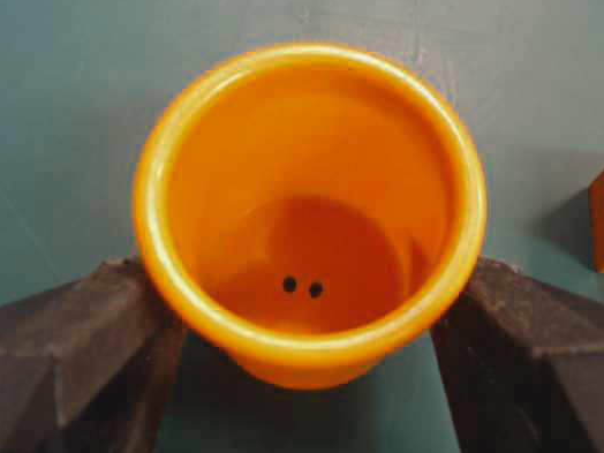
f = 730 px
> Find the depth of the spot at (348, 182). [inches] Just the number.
6.2
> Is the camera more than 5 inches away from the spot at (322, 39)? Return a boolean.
true
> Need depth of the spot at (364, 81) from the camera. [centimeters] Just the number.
13.1
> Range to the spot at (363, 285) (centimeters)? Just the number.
16.3
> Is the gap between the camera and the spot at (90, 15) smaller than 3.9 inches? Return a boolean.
false
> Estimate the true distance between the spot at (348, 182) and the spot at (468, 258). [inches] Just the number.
1.9
